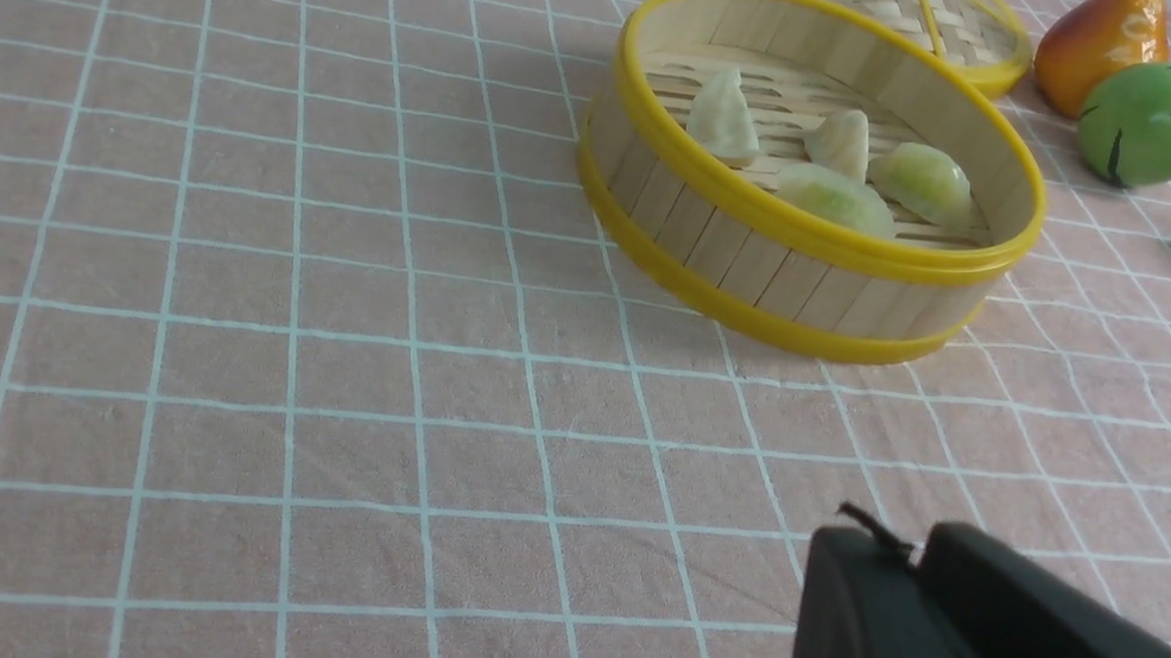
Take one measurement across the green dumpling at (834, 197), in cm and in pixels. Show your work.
Actual span: about 5.8 cm
Opposite edges: (778, 174), (894, 222)
Apparent span = sqrt((894 - 778)^2 + (222 - 174)^2) = 126 px
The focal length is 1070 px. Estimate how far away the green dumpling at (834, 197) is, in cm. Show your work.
Distance from the camera = focal length * actual span / apparent span = 1070 * 5.8 / 126 = 49.3 cm
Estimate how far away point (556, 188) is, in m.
0.543
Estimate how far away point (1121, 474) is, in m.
0.511
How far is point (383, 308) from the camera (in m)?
0.452
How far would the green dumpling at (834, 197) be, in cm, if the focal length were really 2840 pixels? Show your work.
Distance from the camera = focal length * actual span / apparent span = 2840 * 5.8 / 126 = 130.7 cm
